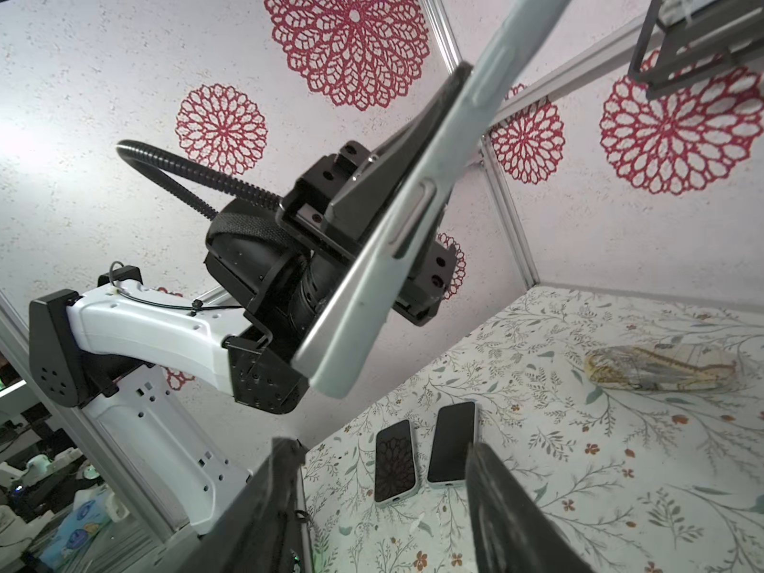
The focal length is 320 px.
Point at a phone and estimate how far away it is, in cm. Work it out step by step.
Pixel: (455, 428)
Endpoints: (446, 486), (461, 402)
Size in pixels = √((461 − 446)² + (486 − 402)²) = 85 px
Real size ≈ 14.1 cm
Distance from the camera = focal length × real size / size in pixels = 320 × 14.1 / 85 = 53.1 cm
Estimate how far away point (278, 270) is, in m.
0.232
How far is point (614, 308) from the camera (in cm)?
62.2
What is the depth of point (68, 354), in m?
0.321
